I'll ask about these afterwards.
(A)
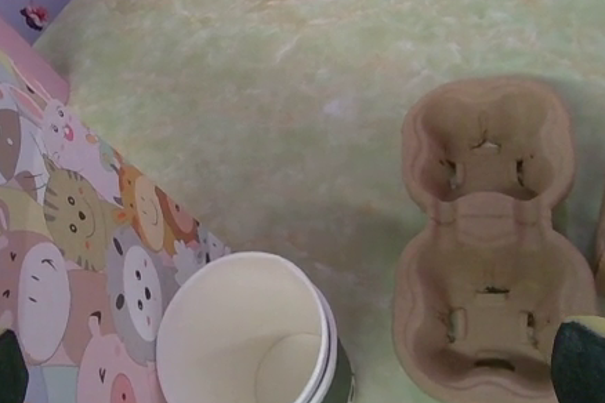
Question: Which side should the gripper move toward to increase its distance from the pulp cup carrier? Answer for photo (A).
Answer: left

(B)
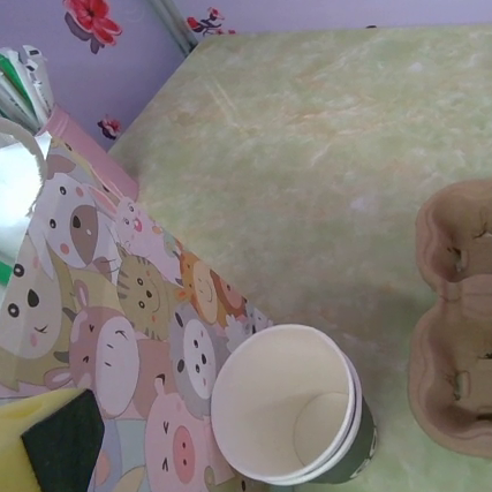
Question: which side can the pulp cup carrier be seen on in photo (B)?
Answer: right

